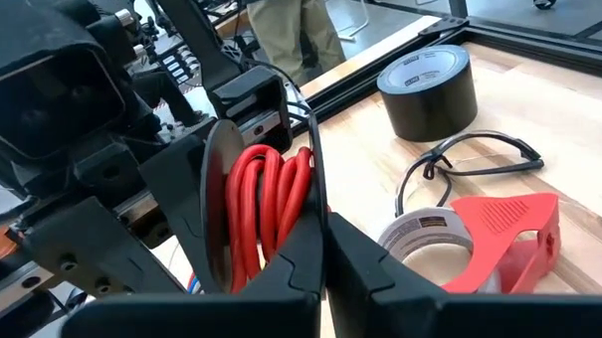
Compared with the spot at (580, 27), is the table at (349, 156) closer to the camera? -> Yes
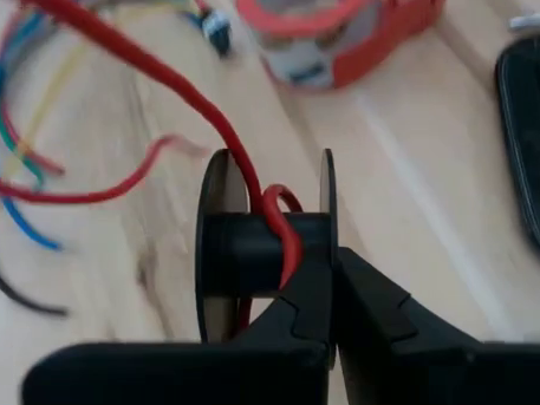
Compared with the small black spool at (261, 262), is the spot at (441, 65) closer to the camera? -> No
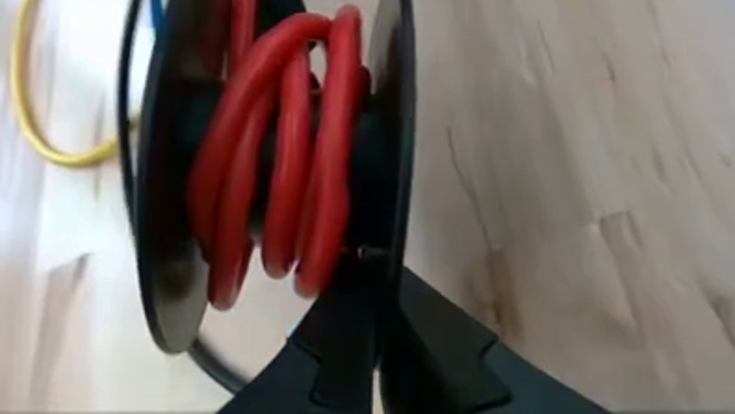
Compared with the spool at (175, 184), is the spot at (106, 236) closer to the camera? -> No
